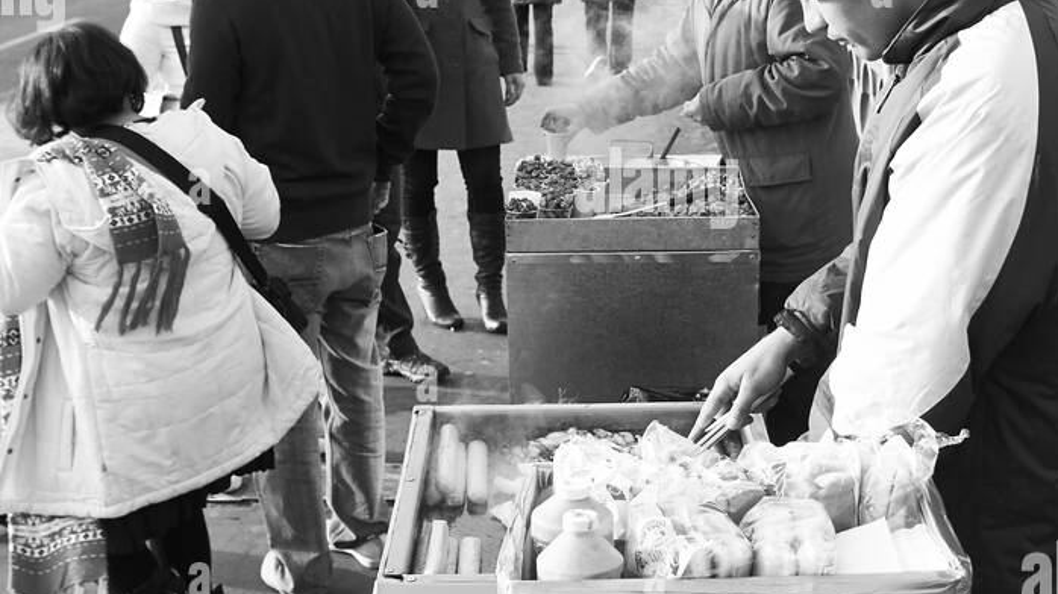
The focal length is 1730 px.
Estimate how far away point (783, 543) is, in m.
2.055
